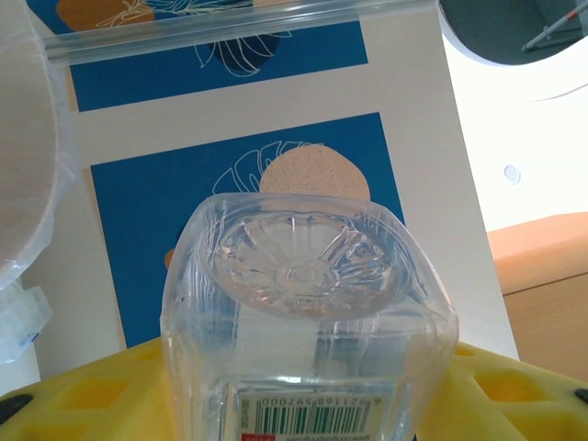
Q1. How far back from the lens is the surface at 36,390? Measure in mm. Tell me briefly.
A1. Around 66 mm.

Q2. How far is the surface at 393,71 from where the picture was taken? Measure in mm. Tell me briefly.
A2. About 800 mm from the camera.

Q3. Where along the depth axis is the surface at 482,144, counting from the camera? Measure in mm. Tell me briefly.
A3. About 2175 mm from the camera.

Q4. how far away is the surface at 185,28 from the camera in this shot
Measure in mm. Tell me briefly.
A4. Its depth is about 726 mm.

